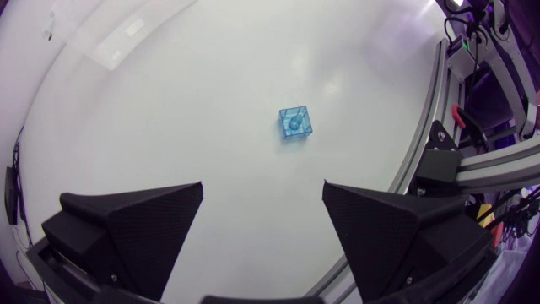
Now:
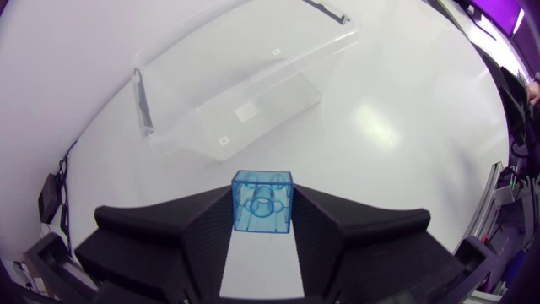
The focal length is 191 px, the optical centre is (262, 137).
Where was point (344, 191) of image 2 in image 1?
[219, 56]
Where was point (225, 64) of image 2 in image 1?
[127, 6]
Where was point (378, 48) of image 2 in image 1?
out of view
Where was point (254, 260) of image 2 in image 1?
[134, 153]
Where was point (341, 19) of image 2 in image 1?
out of view
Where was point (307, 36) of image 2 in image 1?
out of view
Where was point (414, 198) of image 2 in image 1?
[319, 55]
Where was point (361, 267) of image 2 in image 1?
on the gripper
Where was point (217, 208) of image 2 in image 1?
on the gripper
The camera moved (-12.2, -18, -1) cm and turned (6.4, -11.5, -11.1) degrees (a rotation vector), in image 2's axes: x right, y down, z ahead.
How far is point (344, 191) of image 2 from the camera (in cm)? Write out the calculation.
In image 1: (219, 56)
Lens distortion: too large to triangulate
Depth: about 28.1 cm
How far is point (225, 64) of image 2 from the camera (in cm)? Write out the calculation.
In image 1: (127, 6)
Lens distortion: too large to triangulate
Depth: about 41.4 cm
